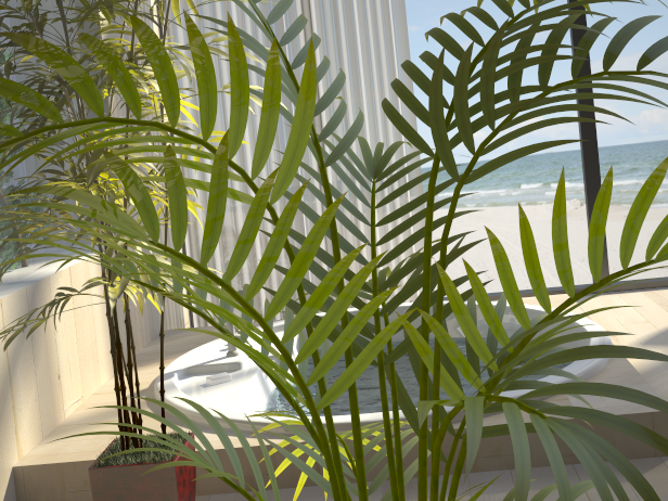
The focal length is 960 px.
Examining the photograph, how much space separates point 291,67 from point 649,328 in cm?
318

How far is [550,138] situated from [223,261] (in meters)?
10.8

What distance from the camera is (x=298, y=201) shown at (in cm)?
91

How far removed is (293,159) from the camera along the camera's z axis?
102 cm

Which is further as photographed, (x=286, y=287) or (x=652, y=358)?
(x=286, y=287)

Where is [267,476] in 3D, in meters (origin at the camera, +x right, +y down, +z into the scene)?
(-0.18, 0.62, 2.73)

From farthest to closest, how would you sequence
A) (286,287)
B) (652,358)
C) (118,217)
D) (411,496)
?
(411,496)
(286,287)
(652,358)
(118,217)

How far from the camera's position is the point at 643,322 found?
4.11m

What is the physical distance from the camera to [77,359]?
3.33 m

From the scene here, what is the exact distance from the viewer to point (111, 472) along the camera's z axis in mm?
2259

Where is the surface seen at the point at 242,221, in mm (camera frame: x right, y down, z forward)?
(-451, -144, 4766)

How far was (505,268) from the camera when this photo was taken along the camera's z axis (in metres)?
1.03

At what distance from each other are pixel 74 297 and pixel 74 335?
0.42ft

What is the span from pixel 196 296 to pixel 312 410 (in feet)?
0.62

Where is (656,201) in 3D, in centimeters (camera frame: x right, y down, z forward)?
(496, -75, 1458)

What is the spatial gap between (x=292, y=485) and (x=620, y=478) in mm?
880

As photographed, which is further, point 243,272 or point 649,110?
point 649,110

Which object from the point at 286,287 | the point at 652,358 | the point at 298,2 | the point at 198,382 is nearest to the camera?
the point at 652,358

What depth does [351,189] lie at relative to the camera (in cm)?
135

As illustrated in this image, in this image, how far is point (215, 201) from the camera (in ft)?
2.91

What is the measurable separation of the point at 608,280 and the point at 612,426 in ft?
0.62

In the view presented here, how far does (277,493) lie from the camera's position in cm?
118

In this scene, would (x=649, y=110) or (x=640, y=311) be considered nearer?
(x=640, y=311)
